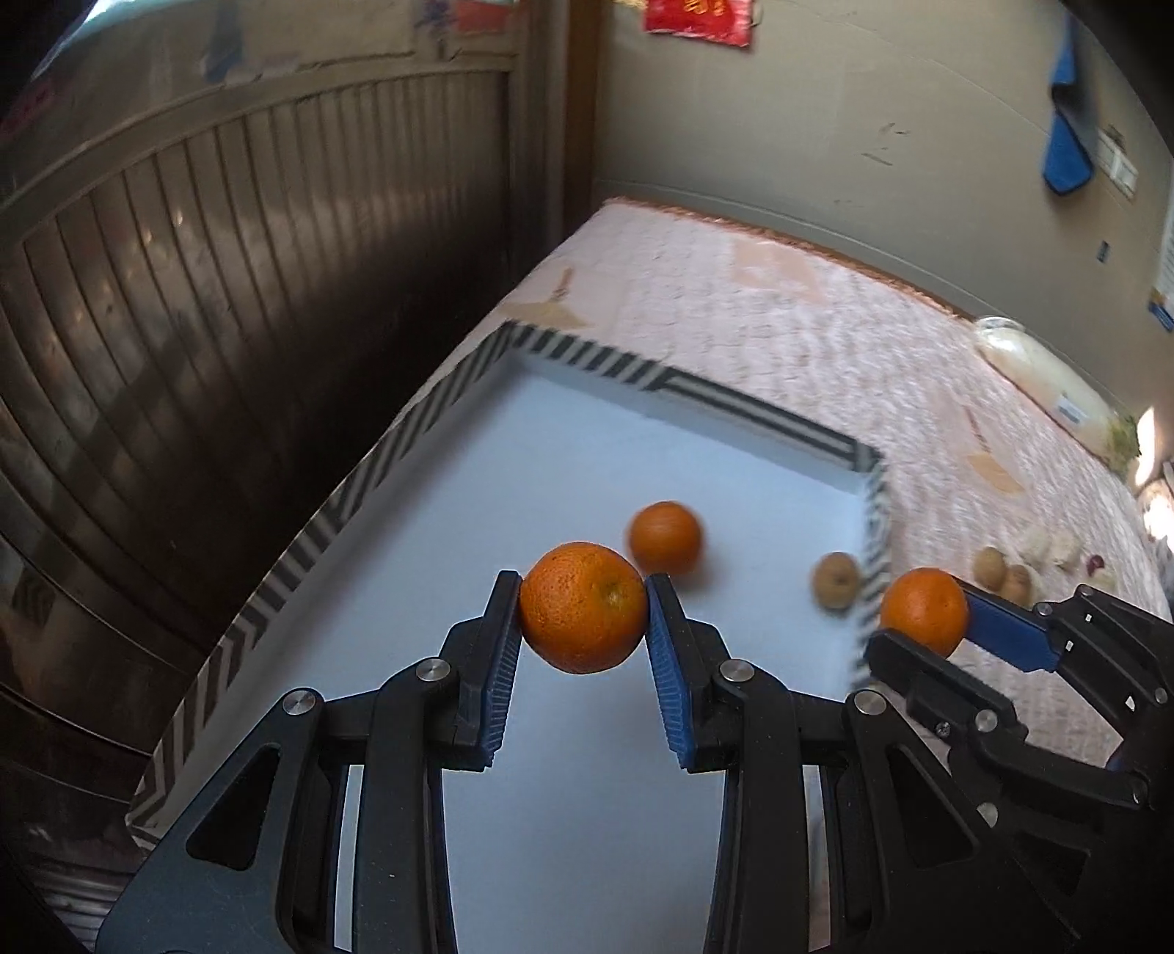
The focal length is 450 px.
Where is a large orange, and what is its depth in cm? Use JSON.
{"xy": [580, 601], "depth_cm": 10.3}
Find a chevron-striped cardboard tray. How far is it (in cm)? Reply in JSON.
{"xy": [585, 842], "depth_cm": 12.2}
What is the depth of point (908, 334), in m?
0.372
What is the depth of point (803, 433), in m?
0.216
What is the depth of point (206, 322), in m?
0.188
